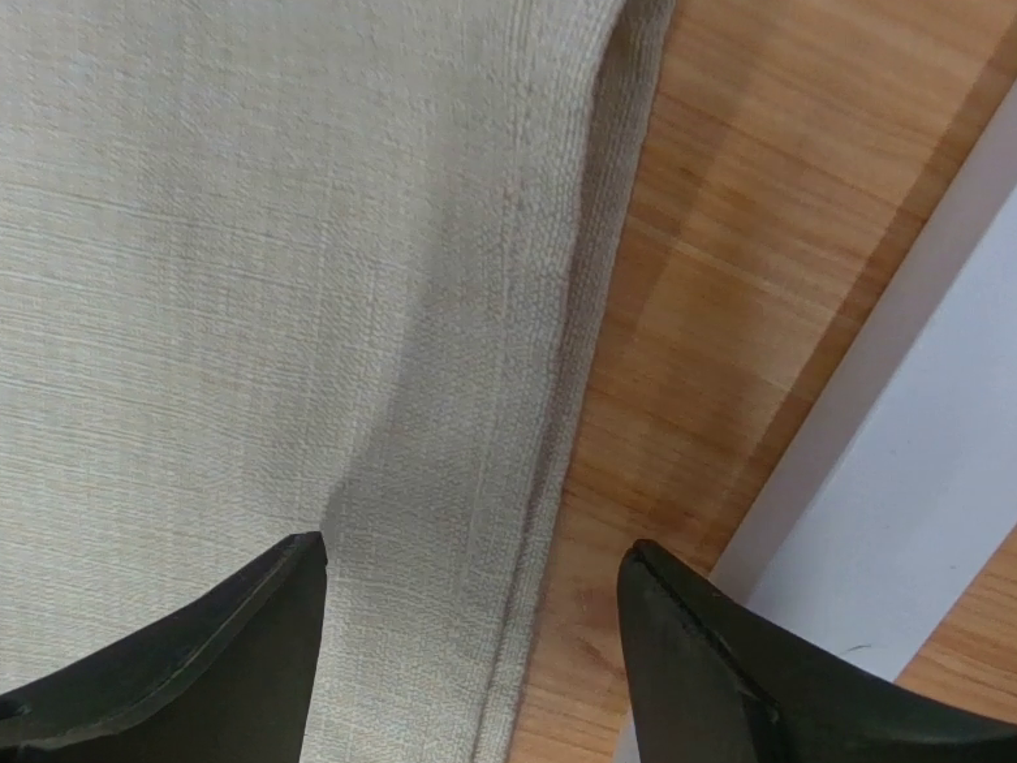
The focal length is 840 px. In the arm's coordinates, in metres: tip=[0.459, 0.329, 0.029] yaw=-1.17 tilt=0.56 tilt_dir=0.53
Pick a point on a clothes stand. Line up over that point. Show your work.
Clothes stand: at (1016, 344)
Spot straight below the gripper: (469, 536)
Error right in the image ≈ 0.078 m
Error up in the image ≈ 0.042 m
Image right, in the arm's axes = (cos(yaw), sin(yaw)) = (cos(-1.17), sin(-1.17)) = (0.390, -0.921)
Image up, in the arm's axes = (-sin(yaw), cos(yaw)) = (0.921, 0.390)
Move = error right * image right + error up * image up = 0.078 * (0.390, -0.921) + 0.042 * (0.921, 0.390) = (0.069, -0.055) m
Goal = tip + move = (0.459, 0.329) + (0.069, -0.055) = (0.528, 0.274) m
Length of the move = sqrt(0.069^2 + (-0.055)^2) = 0.088 m
Lined up before moving (within 0.02 m)? 0.088 >= 0.02, so no
